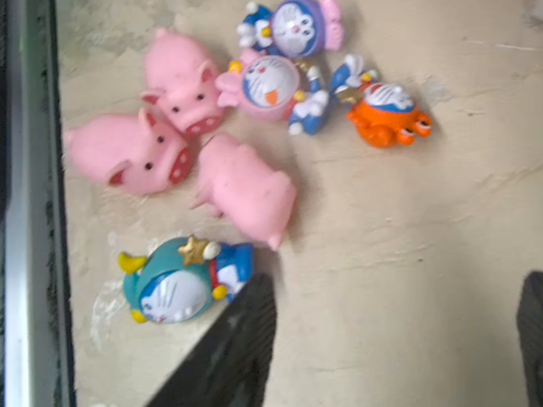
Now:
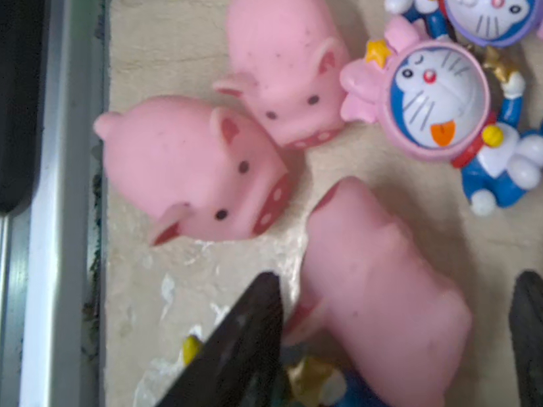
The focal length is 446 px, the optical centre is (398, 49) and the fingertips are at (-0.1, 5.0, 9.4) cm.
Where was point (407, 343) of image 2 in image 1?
[254, 194]
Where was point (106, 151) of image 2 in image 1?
[71, 149]
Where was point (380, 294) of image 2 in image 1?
[239, 171]
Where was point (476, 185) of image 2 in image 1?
[293, 123]
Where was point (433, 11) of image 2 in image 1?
[269, 45]
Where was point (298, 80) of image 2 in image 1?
[190, 85]
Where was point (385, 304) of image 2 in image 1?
[242, 175]
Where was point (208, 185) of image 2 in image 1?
[139, 149]
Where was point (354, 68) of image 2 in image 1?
[223, 77]
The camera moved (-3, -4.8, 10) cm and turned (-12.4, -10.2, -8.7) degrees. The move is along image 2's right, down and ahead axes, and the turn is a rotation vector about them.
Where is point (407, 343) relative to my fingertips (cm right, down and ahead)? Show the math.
Match in image 1: (254, 194)
Lens distortion: small
Corrected for the turn = (254, 194) rotated by (12.4, 10.2, 8.7) degrees = (330, 74)
Parallax in y = 74 - 343 = -269 px
Pixels from centre = 74 - 49 = 25 px
Depth = (focal length * move down - pixels from centre * move ahead) / parallax = (446 * (-4.8) - 25 * 10) / (-269) = (-2140.8 - 250) / (-269) = -2390.8 / (-269) = 8.9 cm
Right of the camera ~ 0.2 cm
Down from the camera ~ 5.5 cm
From the fingertips = (right, down, depth) - fingertips = (0.2, 5.5, 8.9) - (-0.1, 5.0, 9.4) = (0.3, 0.5, -0.5) cm
Would closing now pinch that exact spot? yes
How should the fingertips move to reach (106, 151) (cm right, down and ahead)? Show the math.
Match in image 1: (71, 149)
Lens distortion: small
Corrected for the turn = (71, 149) rotated by (12.4, 10.2, 8.7) degrees = (180, 7)
Parallax in y = 7 - 151 = -144 px
Pixels from centre = 7 - 49 = -42 px
Depth = (focal length * move down - pixels from centre * move ahead) / parallax = (446 * (-4.8) - (-42) * 10) / (-144) = (-2140.8 - (-420)) / (-144) = -1720.8 / (-144) = 11.9 cm
Right of the camera ~ -7.8 cm
Down from the camera ~ 2.5 cm
From the fingertips = (right, down, depth) - fingertips = (-7.8, 2.5, 11.9) - (-0.1, 5.0, 9.4) = (-7.7, -2.5, 2.5) cm
Would closing now pinch that exact spot? no
